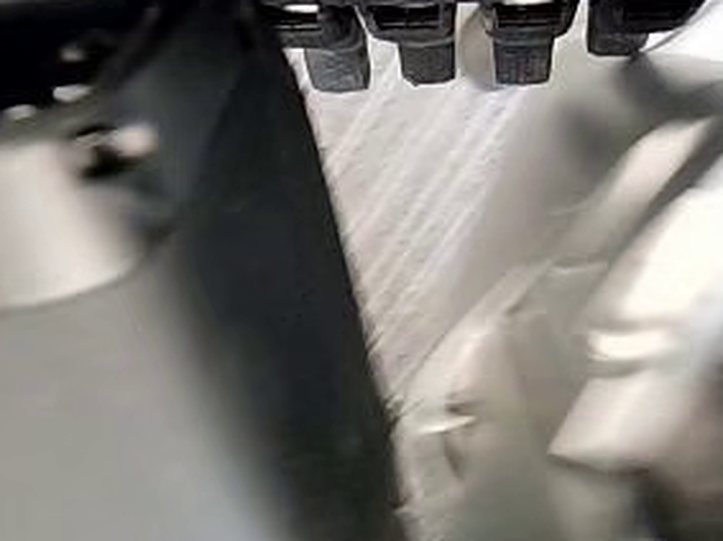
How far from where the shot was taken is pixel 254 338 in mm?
61

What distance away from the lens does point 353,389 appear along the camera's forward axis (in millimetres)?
72

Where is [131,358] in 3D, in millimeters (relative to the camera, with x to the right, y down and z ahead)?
(-15, 6, 55)

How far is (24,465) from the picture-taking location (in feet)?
0.191

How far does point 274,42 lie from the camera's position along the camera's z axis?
0.065 m

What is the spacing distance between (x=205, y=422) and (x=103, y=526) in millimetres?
11

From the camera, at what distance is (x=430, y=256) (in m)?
0.639

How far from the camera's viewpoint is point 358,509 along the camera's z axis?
73 millimetres

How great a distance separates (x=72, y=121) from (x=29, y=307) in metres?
0.012

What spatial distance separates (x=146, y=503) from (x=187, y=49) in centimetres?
3.3

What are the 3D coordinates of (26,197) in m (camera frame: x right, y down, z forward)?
(-0.020, -0.004, 0.049)

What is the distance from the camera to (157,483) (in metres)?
0.060

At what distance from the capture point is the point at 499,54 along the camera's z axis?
0.136 meters

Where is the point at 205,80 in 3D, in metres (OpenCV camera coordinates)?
(-0.011, -0.014, 0.056)

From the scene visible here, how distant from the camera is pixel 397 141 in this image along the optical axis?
60.6cm
